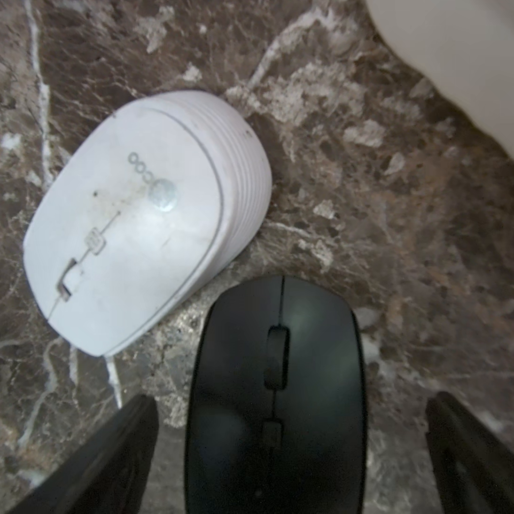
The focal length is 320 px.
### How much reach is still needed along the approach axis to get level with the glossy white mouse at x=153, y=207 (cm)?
2.7 centimetres.

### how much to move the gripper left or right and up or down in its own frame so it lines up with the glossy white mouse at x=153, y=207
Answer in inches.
Left: 1.6 inches, then up: 2.0 inches.

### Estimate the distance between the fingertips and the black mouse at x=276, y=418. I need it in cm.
0.4 centimetres.

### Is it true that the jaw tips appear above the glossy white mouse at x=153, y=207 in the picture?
No.

